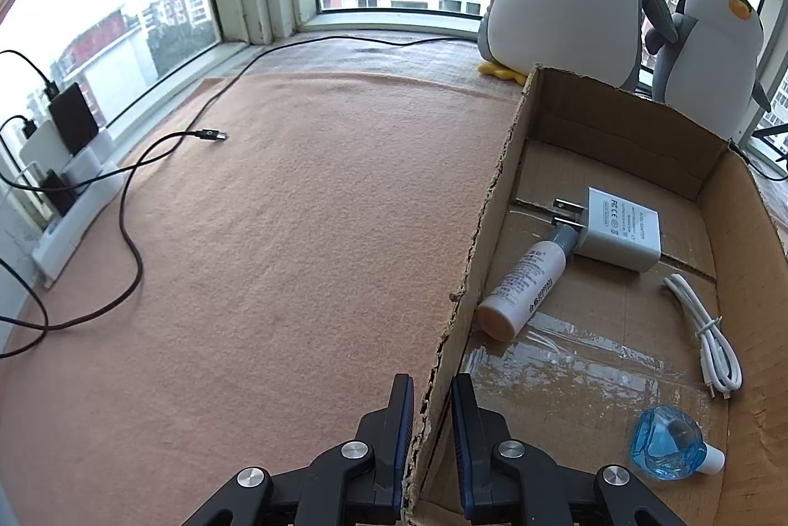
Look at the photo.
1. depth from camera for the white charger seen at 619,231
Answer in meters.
Maybe 0.157 m.
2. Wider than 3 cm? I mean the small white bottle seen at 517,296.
Nope
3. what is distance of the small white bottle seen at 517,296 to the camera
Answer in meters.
It's about 0.137 m away.
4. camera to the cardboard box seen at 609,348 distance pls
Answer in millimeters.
Roughly 148 mm from the viewpoint.
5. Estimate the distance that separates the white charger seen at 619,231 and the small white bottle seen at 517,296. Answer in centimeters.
Roughly 7.4 cm in a straight line.
